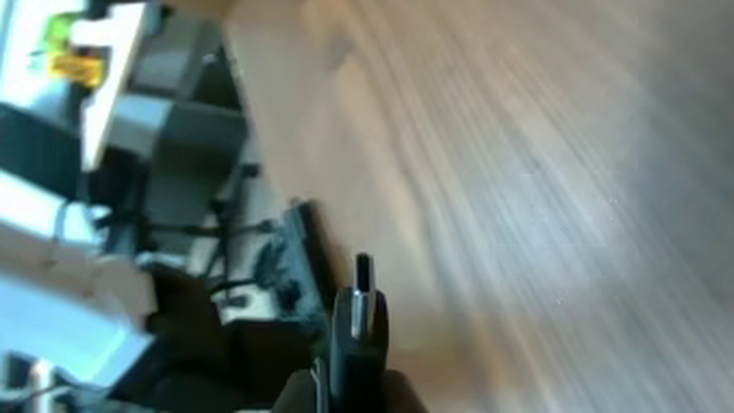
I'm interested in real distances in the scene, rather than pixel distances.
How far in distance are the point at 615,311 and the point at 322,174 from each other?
12.42 inches

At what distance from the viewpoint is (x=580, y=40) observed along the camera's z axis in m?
0.355

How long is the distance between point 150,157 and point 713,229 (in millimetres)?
2384

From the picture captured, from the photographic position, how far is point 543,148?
37.0 cm

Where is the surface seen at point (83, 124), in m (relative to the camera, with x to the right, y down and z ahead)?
(-0.899, -0.260, 2.199)

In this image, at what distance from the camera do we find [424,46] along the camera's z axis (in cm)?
47.8

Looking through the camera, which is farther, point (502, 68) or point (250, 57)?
point (250, 57)

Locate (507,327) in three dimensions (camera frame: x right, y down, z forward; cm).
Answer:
(7.4, 6.3, 38.0)

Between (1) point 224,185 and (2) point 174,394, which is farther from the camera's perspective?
(1) point 224,185

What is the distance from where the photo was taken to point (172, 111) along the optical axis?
2402 mm

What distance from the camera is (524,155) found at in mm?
383

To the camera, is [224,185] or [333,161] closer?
[333,161]

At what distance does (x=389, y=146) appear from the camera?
0.502 metres

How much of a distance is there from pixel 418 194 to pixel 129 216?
216.5cm

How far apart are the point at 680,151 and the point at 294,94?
1.384ft

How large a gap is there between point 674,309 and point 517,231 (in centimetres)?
10.0

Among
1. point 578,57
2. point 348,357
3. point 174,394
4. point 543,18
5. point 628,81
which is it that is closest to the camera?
point 348,357

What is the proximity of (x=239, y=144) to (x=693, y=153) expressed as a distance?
238.2 cm

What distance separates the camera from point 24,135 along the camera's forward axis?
229.1 centimetres

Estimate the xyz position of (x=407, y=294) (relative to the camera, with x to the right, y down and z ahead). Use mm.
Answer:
(26, 56, 462)

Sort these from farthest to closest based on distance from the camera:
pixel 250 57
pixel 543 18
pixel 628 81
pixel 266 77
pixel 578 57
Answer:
1. pixel 250 57
2. pixel 266 77
3. pixel 543 18
4. pixel 578 57
5. pixel 628 81

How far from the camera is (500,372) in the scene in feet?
1.247

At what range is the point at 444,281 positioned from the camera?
0.432 m
